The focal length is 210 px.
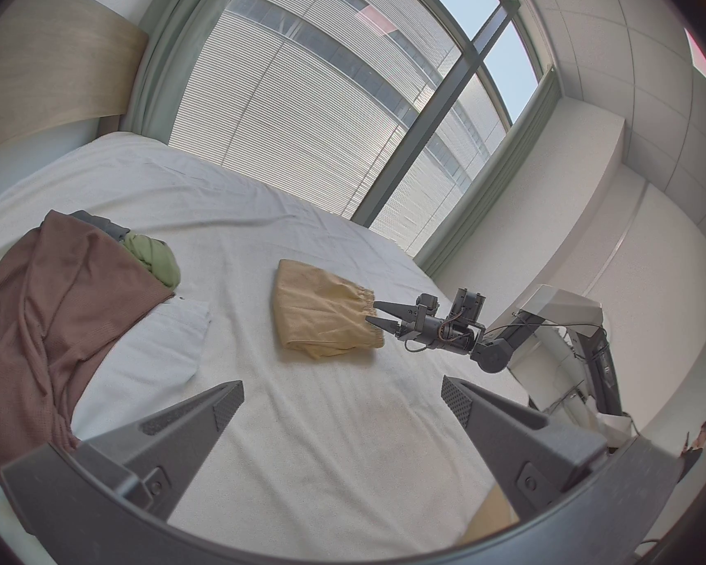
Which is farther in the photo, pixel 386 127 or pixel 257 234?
pixel 386 127

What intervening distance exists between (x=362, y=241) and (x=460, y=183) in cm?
124.7

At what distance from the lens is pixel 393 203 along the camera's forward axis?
1.564 metres

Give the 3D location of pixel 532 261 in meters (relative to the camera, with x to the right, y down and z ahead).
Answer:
(1.618, -0.173, 1.593)

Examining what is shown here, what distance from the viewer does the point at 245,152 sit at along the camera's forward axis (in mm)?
986

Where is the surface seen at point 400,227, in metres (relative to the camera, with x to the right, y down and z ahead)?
(0.403, -0.459, 1.740)

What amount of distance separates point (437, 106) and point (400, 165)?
1.713 ft

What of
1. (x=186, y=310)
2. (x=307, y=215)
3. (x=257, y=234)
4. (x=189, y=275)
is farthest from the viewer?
(x=307, y=215)

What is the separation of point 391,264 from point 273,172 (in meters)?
0.880

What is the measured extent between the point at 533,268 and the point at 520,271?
0.121m

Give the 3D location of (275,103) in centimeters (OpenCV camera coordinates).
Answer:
(-40.3, -96.1, 87.9)

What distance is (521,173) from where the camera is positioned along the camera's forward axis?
1692 mm

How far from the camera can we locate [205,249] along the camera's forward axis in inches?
15.46

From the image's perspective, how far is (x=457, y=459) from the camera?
1.126 ft

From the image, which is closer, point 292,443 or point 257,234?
point 292,443

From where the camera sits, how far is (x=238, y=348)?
291 millimetres

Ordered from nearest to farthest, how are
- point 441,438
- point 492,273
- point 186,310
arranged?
point 186,310 < point 441,438 < point 492,273

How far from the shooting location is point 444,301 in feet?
4.033

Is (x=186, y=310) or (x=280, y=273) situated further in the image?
(x=280, y=273)

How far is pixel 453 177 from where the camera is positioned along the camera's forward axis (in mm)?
1605

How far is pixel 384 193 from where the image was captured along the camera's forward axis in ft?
4.755

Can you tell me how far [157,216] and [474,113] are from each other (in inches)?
83.13

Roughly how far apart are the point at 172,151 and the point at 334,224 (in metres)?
0.872
